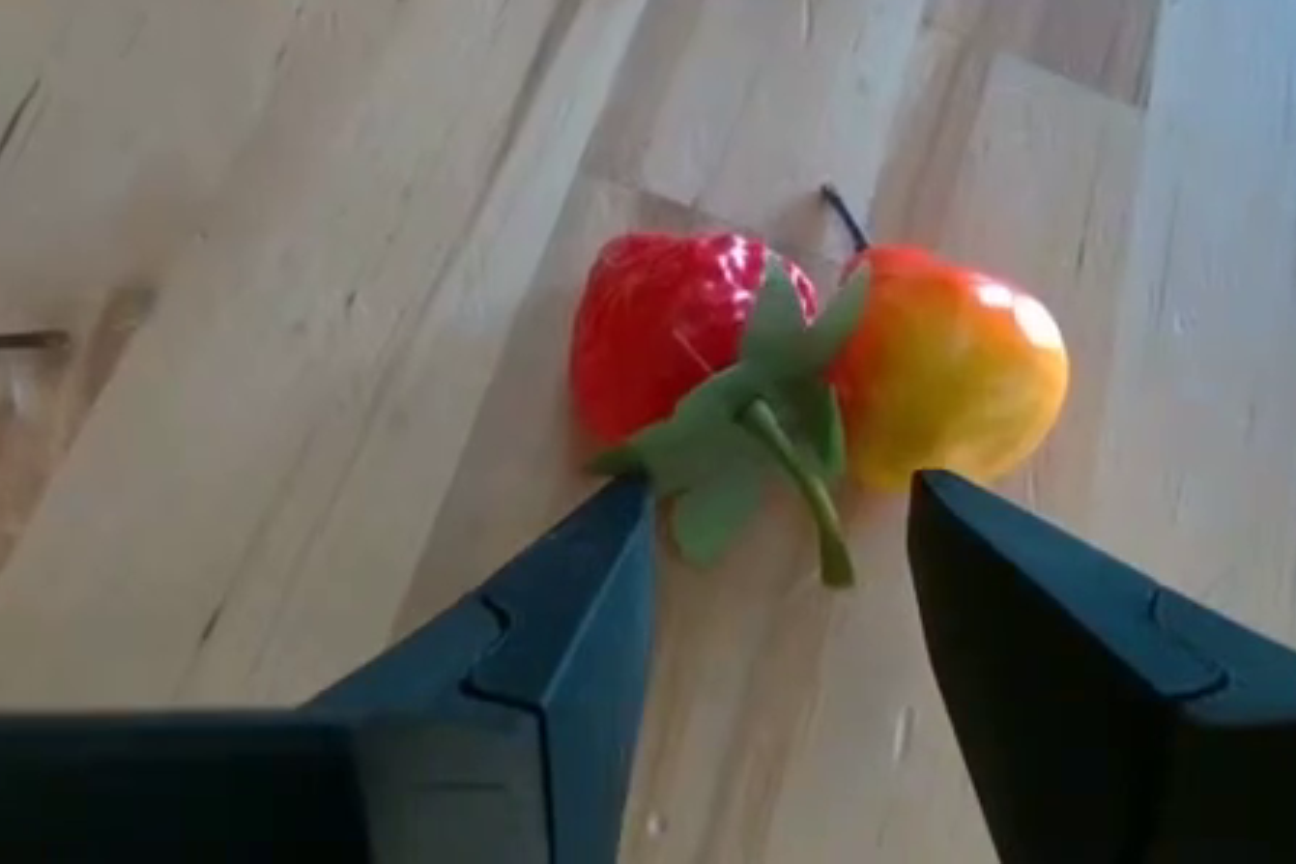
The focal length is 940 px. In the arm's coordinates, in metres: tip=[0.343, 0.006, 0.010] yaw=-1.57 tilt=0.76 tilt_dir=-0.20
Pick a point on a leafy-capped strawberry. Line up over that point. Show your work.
Leafy-capped strawberry: pixel (668, 329)
Going straight down, the gripper lands at: (765, 528)
Gap right in the picture: about -0.016 m
Gap up in the picture: about 0.020 m
Picture right, in the arm's axes = (cos(yaw), sin(yaw)) = (cos(-1.57), sin(-1.57)) = (0.001, -1.000)
Picture up, in the arm's axes = (-sin(yaw), cos(yaw)) = (1.000, 0.001)
Move = gap right * picture right + gap up * picture up = -0.016 * (0.001, -1.000) + 0.020 * (1.000, 0.001) = (0.020, 0.016) m
New position = tip + move = (0.343, 0.006) + (0.020, 0.016) = (0.363, 0.022) m
Distance to move = sqrt(0.020^2 + 0.016^2) = 0.026 m
Already lined up (within 0.02 m)? 0.026 >= 0.02, so no
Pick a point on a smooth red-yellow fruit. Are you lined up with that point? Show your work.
Smooth red-yellow fruit: pixel (952, 366)
Going straight down, the gripper lands at: (765, 528)
Gap right in the picture: about 0.018 m
Gap up in the picture: about 0.016 m
Picture right, in the arm's axes = (cos(yaw), sin(yaw)) = (cos(-1.57), sin(-1.57)) = (0.001, -1.000)
Picture up, in the arm's axes = (-sin(yaw), cos(yaw)) = (1.000, 0.001)
Move = gap right * picture right + gap up * picture up = 0.018 * (0.001, -1.000) + 0.016 * (1.000, 0.001) = (0.016, -0.018) m
New position = tip + move = (0.343, 0.006) + (0.016, -0.018) = (0.359, -0.012) m
Distance to move = sqrt(0.016^2 + (-0.018)^2) = 0.024 m
Lined up (within 0.02 m)? 0.024 >= 0.02, so no
